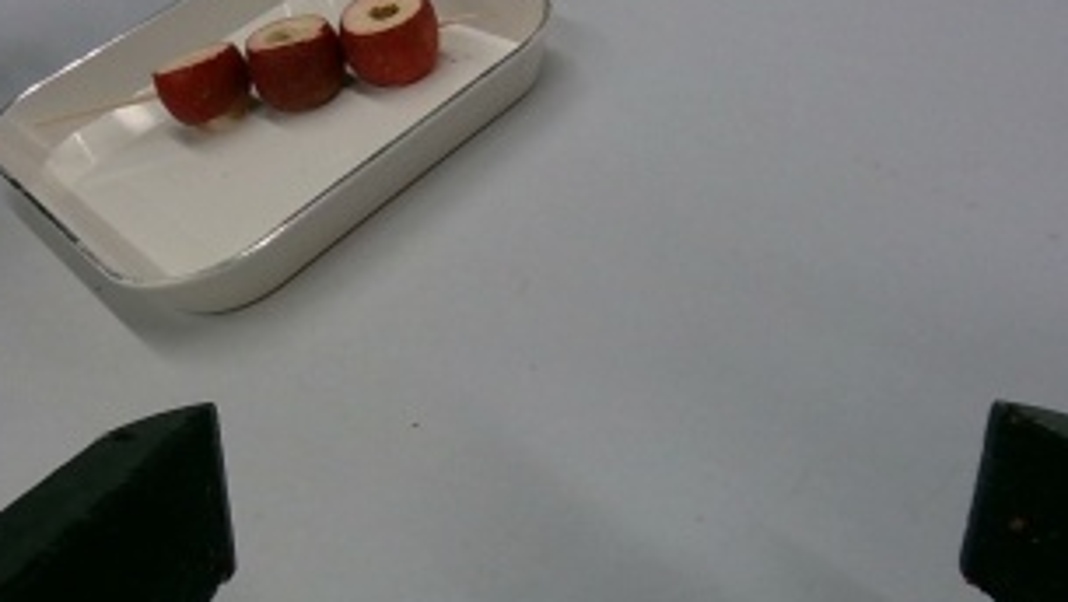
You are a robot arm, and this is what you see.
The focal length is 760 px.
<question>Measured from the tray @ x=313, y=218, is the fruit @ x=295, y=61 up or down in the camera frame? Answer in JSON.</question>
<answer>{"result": "up"}</answer>
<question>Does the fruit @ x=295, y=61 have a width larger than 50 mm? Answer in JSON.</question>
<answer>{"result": false}</answer>
